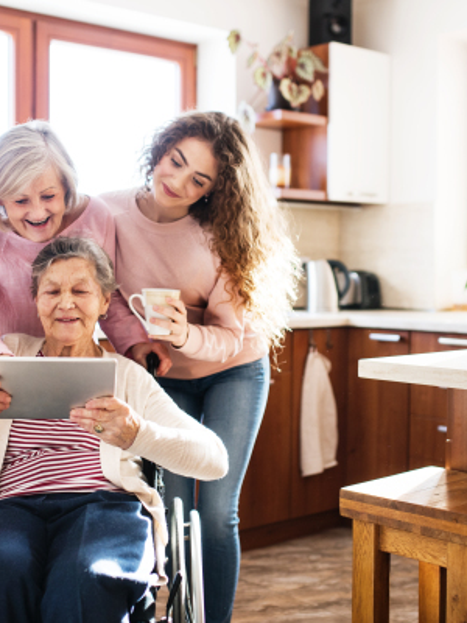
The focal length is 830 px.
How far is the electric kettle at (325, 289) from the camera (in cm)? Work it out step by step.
Opposite edges: (328, 260), (328, 311)
True span: about 22.8 cm
Span in the image = 311 - 260 = 51 px
Distance = focal length * true span / span in the image = 830 * 22.8 / 51 = 371.1 cm
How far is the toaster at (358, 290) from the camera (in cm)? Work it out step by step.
Opposite edges: (339, 300), (381, 300)
True span: about 20.0 cm
Span in the image = 381 - 339 = 42 px
Distance = focal length * true span / span in the image = 830 * 20.0 / 42 = 395.2 cm
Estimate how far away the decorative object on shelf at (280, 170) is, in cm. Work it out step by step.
Opposite edges: (285, 153), (284, 188)
True span: about 15.4 cm
Span in the image = sqrt((285 - 284)^2 + (188 - 153)^2) = 35 px
Distance = focal length * true span / span in the image = 830 * 15.4 / 35 = 365.2 cm
